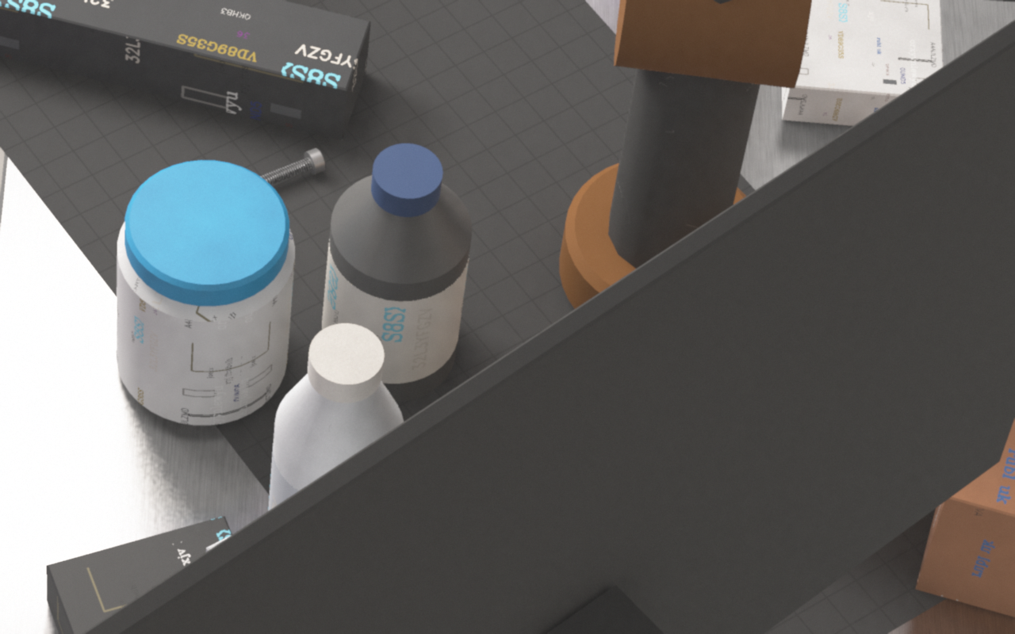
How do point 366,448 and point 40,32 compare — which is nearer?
point 366,448

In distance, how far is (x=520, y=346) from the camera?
116.7 centimetres

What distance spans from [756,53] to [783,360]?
1.005ft

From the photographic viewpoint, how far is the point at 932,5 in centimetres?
185.2

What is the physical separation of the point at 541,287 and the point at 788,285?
50.5 centimetres

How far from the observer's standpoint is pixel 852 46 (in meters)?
1.832

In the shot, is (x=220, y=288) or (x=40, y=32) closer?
(x=220, y=288)

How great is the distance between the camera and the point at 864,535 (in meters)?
1.498

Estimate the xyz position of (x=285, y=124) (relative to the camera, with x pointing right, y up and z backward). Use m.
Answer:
(-0.105, 0.091, -1.804)

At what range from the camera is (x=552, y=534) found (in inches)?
50.01

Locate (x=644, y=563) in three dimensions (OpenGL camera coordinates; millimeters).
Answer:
(48, -87, -1349)

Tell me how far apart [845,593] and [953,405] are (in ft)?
0.764

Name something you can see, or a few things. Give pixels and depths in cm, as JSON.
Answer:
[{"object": "bottle", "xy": [401, 267], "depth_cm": 164.3}, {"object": "jar", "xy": [204, 292], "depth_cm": 161.9}]

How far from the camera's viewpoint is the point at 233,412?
5.550 feet

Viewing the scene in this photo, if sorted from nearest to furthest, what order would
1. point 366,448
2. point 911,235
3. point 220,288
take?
1. point 366,448
2. point 911,235
3. point 220,288

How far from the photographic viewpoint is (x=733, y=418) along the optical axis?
51.70 inches

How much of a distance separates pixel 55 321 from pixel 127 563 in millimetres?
155

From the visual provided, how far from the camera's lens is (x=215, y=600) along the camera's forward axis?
1122 millimetres
